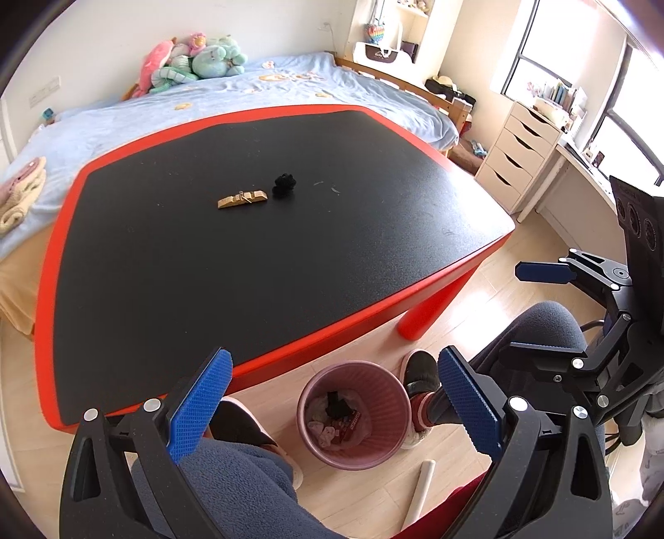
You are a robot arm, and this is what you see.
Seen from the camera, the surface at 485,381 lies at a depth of 3 inches.
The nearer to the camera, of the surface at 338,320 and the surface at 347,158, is the surface at 338,320.
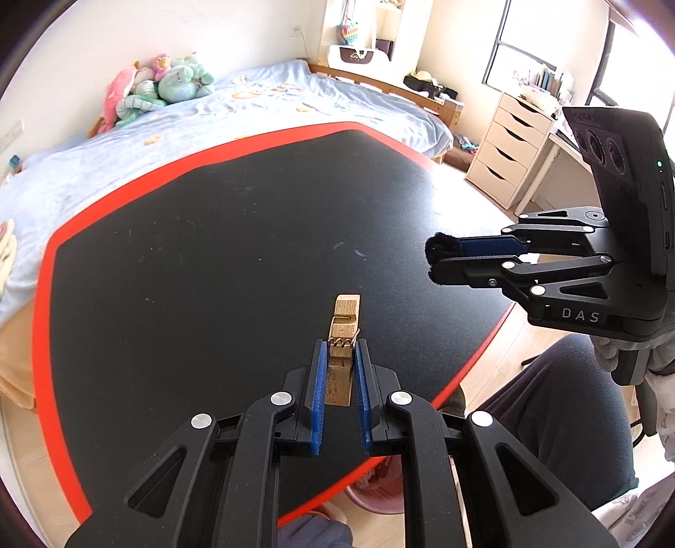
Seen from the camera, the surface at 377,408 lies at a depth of 3 inches.
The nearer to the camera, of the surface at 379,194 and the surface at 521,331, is the surface at 379,194.
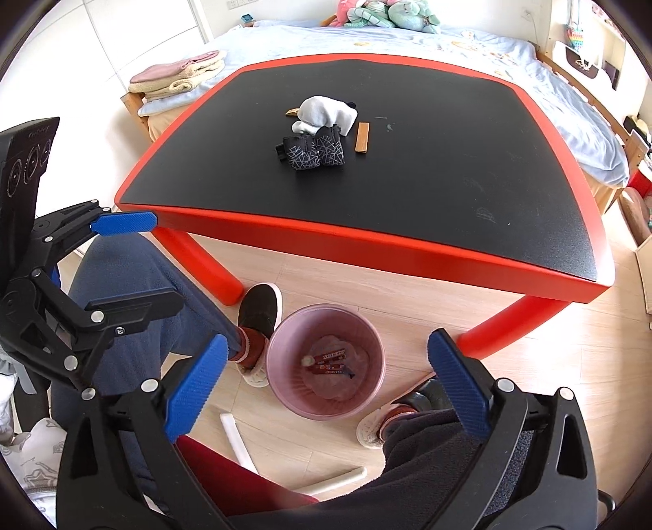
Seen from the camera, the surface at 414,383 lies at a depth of 21 inches.
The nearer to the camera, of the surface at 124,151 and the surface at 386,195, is the surface at 386,195.
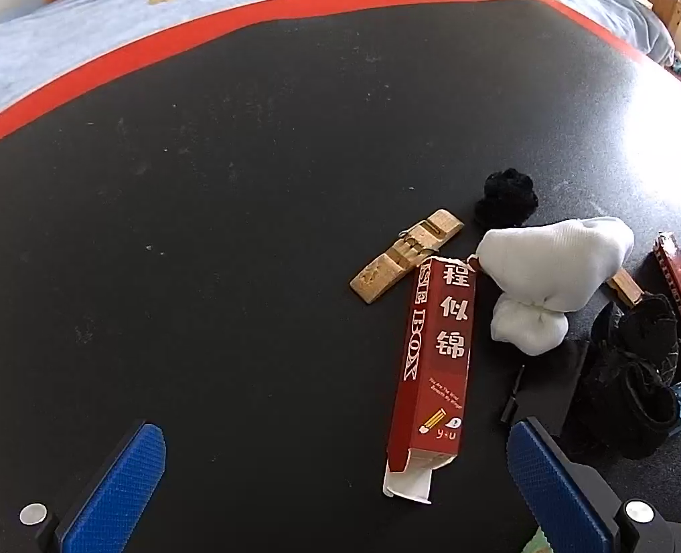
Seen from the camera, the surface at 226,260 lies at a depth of 7 inches.
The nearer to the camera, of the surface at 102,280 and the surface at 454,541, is the surface at 454,541.
